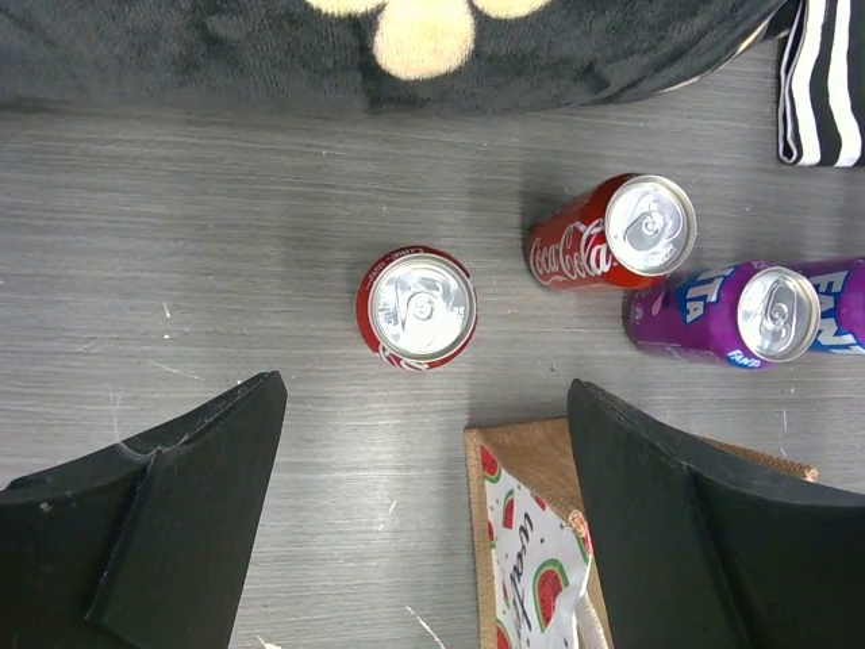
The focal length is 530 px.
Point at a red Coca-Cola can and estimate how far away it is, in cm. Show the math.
Location: (623, 235)
Opposite edges: (610, 179), (612, 286)
Span in the image = sqrt((612 - 610)**2 + (286 - 179)**2) = 107 px
Real span ~ 5.8 cm
Distance from the camera = focal length * real span / span in the image = 530 * 5.8 / 107 = 28.7 cm
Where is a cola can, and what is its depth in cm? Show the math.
Location: (415, 294)
Opposite edges: (416, 246), (416, 369)
Span in the image = 369 - 246 = 123 px
Real span ~ 6.2 cm
Distance from the camera = focal length * real span / span in the image = 530 * 6.2 / 123 = 26.7 cm
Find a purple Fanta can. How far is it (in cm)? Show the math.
Location: (749, 317)
Opposite edges: (629, 315), (818, 315)
Span in the image = 818 - 629 = 189 px
Real span ~ 11.5 cm
Distance from the camera = focal length * real span / span in the image = 530 * 11.5 / 189 = 32.2 cm
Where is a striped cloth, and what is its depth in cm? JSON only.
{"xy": [821, 102], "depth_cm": 41.6}
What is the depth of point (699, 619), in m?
0.079
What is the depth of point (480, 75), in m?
0.243
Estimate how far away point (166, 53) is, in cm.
21.4
